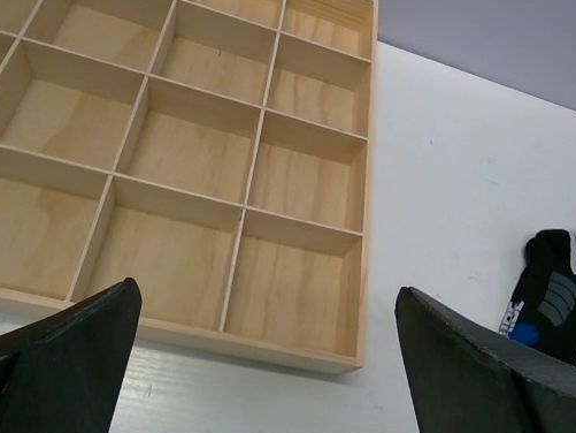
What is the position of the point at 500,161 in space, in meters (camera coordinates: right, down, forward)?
(0.265, -0.068, 0.564)

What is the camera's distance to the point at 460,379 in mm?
97

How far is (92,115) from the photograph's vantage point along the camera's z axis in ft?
1.394

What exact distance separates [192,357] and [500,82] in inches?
21.92

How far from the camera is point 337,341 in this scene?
389mm

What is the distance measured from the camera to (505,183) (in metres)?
0.549

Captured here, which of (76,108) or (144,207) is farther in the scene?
(76,108)

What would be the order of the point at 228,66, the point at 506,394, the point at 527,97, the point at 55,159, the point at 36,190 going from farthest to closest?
the point at 527,97 → the point at 228,66 → the point at 36,190 → the point at 55,159 → the point at 506,394

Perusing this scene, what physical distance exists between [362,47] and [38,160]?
0.386m

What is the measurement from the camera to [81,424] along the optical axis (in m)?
0.104

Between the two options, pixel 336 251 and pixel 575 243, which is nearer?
pixel 336 251

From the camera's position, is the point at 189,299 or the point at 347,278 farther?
the point at 347,278

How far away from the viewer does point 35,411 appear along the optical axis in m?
0.085

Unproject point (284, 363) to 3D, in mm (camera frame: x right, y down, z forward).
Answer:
(-3, 119, 360)

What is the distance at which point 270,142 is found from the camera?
0.465 meters

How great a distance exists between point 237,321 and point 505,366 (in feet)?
1.019

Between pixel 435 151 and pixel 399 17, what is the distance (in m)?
0.182

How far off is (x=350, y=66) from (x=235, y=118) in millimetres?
155

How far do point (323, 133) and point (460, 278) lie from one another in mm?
206

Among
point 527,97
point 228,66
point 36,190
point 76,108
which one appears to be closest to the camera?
point 36,190

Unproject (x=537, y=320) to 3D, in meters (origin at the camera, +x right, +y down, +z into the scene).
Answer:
(0.253, 0.105, 0.449)

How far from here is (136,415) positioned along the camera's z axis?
0.325 meters

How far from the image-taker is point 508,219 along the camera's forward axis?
0.524 m
